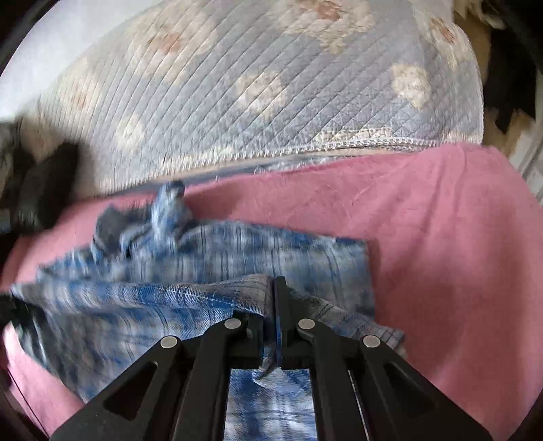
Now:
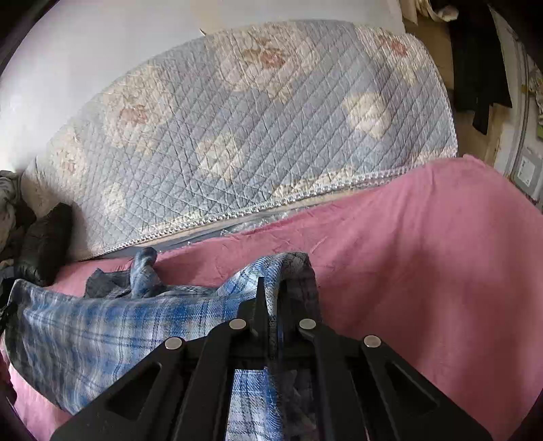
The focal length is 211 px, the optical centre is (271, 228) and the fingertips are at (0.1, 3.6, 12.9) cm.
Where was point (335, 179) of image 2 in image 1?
[374, 136]
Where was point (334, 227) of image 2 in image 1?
[372, 179]
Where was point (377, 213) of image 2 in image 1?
[414, 175]
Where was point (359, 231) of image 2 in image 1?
[399, 186]
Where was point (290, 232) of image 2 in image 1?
[329, 177]
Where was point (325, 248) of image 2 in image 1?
[369, 197]
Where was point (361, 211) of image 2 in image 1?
[398, 171]
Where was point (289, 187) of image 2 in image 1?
[330, 135]
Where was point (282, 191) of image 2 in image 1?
[323, 137]
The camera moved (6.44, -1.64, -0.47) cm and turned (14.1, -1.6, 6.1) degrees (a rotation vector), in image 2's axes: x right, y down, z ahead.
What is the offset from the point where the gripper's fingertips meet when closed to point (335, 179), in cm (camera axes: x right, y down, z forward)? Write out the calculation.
Same point in image 1: (374, 136)
Lens distortion: too large to triangulate
Depth by eye: about 34.1 cm
Right of the camera: about 10.9 cm
Down from the camera: about -8.3 cm
From the fingertips = (right, down, depth) - fingertips = (10.9, -8.3, 34.1) - (0.1, 3.6, 12.9) = (10.8, -11.9, 21.2) cm
Would closing now pinch that exact spot? no
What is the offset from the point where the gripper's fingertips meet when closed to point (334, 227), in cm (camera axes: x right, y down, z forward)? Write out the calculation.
Same point in image 1: (372, 179)
Lens distortion: too large to triangulate
Depth by eye: about 28.7 cm
Right of the camera: about 8.8 cm
Down from the camera: about -0.2 cm
From the fingertips = (right, down, depth) - fingertips = (8.8, -0.2, 28.7) - (0.1, 3.6, 12.9) = (8.7, -3.8, 15.8) cm
Would closing now pinch that exact spot? no
